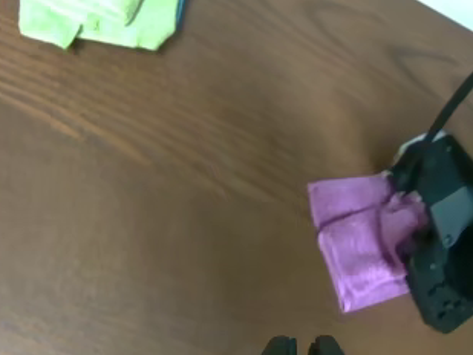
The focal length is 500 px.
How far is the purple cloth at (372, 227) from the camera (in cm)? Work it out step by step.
Actual span ≈ 12.2 cm
Edge pixels: (361, 178), (388, 299)
Span in pixels = √((388 - 361)² + (299 - 178)²) = 124 px
Depth = focal length × actual span / span in pixels = 500 × 12.2 / 124 = 49.2 cm
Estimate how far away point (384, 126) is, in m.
0.552
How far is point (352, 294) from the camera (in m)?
0.443
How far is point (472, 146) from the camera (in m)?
0.596
